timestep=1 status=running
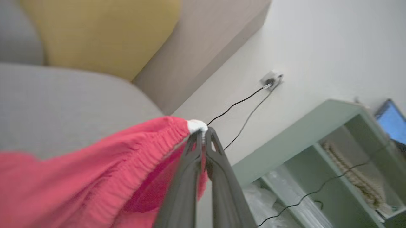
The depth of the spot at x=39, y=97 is 0.234 m.
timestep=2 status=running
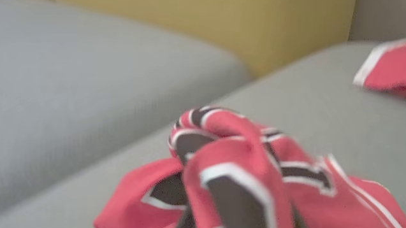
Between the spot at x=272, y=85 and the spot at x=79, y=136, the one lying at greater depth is the spot at x=79, y=136.
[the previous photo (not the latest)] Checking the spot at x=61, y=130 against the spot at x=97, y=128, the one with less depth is the spot at x=61, y=130.
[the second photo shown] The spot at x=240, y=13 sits 0.702 m from the camera.
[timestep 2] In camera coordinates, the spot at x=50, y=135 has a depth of 0.443 m.
